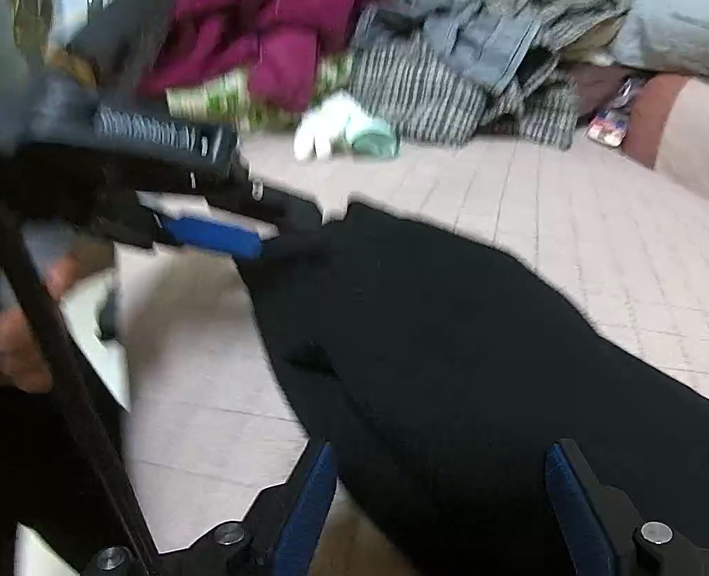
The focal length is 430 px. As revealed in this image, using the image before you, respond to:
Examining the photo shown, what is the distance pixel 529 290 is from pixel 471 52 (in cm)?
48.8

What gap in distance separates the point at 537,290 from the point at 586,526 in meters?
0.144

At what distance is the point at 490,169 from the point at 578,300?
25.3 centimetres

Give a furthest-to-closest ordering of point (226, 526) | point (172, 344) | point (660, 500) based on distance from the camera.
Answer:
point (172, 344) → point (660, 500) → point (226, 526)

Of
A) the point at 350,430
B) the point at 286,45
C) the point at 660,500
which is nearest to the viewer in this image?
the point at 660,500

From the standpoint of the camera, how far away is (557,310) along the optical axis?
0.612 feet

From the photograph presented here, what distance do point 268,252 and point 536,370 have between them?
16.3 centimetres

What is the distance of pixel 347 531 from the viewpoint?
133 mm

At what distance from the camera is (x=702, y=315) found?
0.225m

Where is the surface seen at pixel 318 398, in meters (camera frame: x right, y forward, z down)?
(-0.016, 0.176, 0.046)

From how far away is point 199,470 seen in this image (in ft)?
0.508

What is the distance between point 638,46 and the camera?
53.0cm

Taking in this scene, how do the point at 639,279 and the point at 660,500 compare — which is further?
the point at 639,279

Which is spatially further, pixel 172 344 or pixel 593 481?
pixel 172 344

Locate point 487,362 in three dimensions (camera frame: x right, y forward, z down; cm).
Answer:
(5.2, 16.4, 2.9)

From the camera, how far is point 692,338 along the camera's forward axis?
0.207 meters

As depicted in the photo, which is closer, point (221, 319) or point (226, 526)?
point (226, 526)

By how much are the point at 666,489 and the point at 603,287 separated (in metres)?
0.176

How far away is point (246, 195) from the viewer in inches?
6.82

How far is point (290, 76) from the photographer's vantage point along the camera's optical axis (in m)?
0.507

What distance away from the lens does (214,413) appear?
0.590 ft

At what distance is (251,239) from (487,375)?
14.4 centimetres

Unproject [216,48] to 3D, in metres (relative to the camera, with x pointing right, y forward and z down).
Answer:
(-0.194, 0.490, -0.317)
